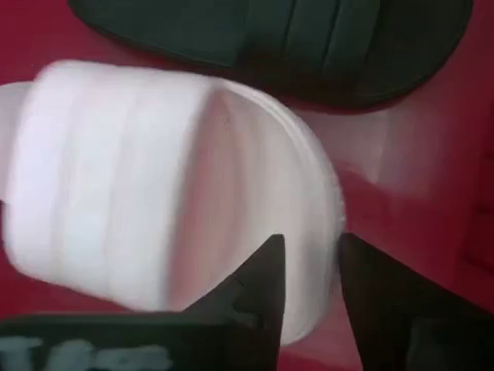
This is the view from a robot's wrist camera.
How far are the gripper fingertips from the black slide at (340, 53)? 0.114 meters
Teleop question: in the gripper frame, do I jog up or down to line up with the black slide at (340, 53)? up
